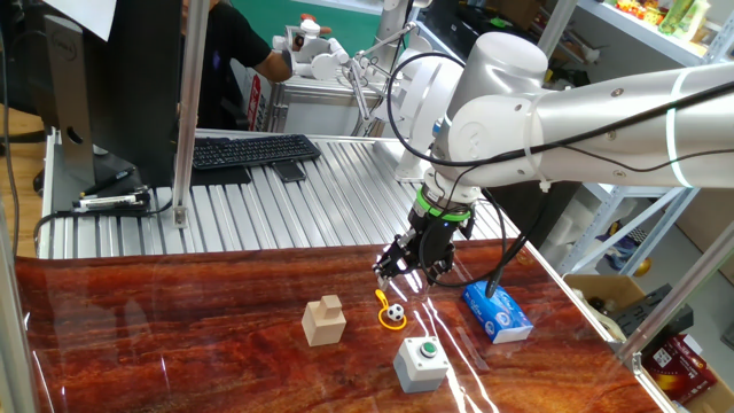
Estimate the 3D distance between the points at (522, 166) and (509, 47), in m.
0.190
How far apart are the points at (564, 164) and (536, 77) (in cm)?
16.9
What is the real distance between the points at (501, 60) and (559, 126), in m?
0.187
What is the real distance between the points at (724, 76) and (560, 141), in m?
0.133
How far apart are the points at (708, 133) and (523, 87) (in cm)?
24.0
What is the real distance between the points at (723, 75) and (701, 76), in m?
0.015
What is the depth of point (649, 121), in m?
0.417
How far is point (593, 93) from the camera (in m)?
0.465
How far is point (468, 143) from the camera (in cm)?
55.9
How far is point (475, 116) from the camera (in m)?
0.547
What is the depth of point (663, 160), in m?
0.418
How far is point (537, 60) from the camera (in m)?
0.633
